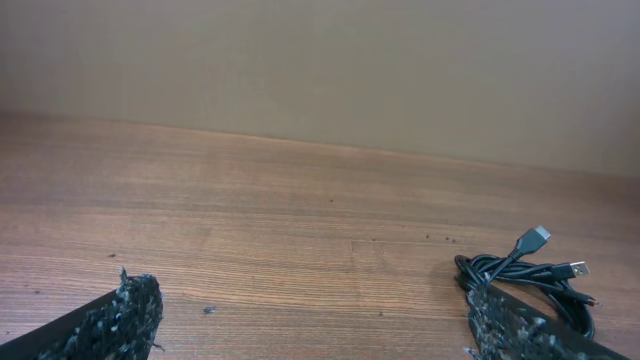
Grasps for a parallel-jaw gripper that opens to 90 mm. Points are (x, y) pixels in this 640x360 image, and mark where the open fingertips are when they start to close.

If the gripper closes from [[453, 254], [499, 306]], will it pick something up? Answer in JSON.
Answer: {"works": false, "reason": "off_balance"}

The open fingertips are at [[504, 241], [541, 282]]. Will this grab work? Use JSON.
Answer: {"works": true}

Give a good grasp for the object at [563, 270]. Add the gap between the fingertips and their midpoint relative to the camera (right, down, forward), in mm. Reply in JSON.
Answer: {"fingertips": [[468, 252], [508, 297]], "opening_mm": 67, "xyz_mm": [184, 102, 357]}

